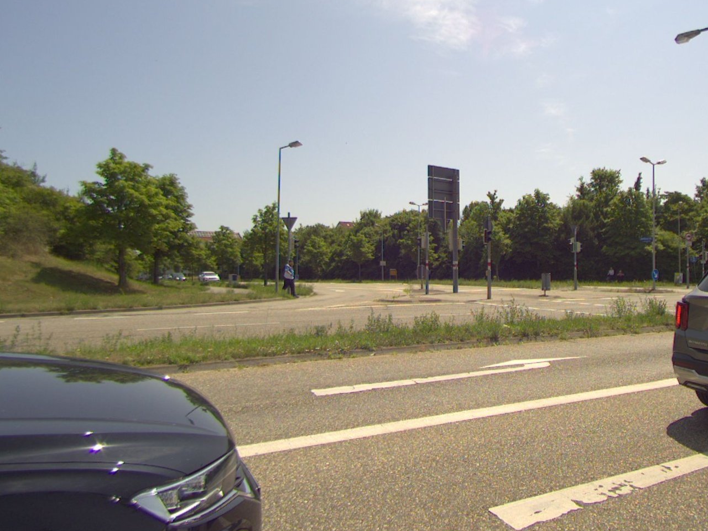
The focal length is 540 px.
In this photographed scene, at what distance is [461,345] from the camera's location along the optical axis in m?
9.33

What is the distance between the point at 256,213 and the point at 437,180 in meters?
18.7

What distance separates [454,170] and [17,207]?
24.4 meters

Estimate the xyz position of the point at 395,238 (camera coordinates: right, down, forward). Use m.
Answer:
(5.22, -3.15, 66.17)

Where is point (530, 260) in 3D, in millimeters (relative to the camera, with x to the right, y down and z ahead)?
(20608, -530, 61369)

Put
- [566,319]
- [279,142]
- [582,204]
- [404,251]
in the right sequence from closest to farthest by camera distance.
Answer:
[566,319] < [279,142] < [582,204] < [404,251]

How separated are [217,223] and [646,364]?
165ft

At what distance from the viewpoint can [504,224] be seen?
213 ft

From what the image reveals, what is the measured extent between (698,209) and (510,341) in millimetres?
54849

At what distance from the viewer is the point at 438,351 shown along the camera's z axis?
28.7 feet

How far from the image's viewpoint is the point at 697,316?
466 cm

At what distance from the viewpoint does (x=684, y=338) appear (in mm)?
4809

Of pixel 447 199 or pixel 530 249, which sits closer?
pixel 447 199

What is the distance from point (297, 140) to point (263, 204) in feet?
56.2

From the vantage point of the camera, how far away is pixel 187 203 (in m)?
40.5

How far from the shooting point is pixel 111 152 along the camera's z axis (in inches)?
1211

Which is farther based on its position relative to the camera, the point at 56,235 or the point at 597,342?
the point at 56,235

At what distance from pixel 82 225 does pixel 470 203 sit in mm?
56973

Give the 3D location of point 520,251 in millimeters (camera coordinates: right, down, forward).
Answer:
(18814, -1510, 59612)

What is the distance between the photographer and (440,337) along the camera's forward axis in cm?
961

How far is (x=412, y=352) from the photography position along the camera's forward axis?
8679 mm

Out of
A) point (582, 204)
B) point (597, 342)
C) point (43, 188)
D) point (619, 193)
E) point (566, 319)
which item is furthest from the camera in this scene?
point (582, 204)

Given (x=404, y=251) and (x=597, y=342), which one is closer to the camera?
(x=597, y=342)
